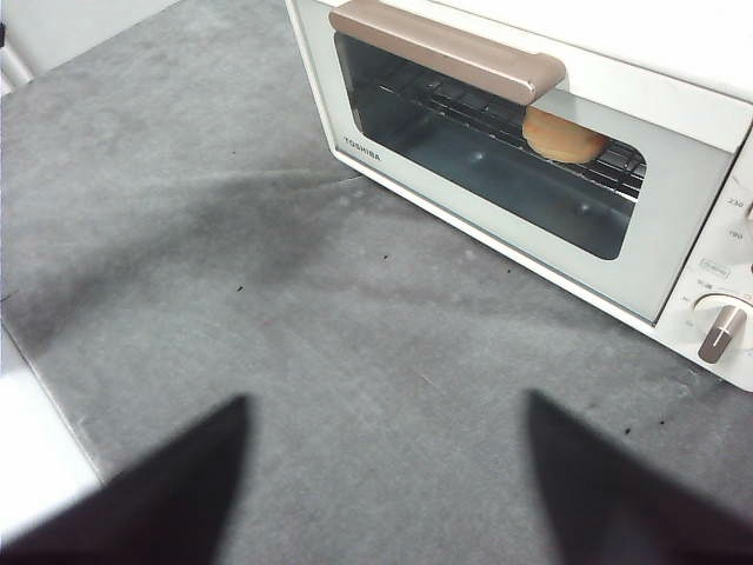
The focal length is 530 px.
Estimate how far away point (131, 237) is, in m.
0.498
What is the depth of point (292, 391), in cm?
38.0
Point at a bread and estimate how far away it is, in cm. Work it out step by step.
Position in the image: (555, 138)
Edges: (522, 125), (597, 155)
Size in pixels = √((597 − 522)² + (155 − 125)²) = 81 px
Physical size ≈ 5.0 cm
Depth = focal length × physical size ÷ size in pixels = 530 × 5.0 ÷ 81 = 32.7 cm
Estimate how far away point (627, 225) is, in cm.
28.7
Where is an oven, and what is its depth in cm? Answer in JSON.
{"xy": [581, 161], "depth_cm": 33.8}
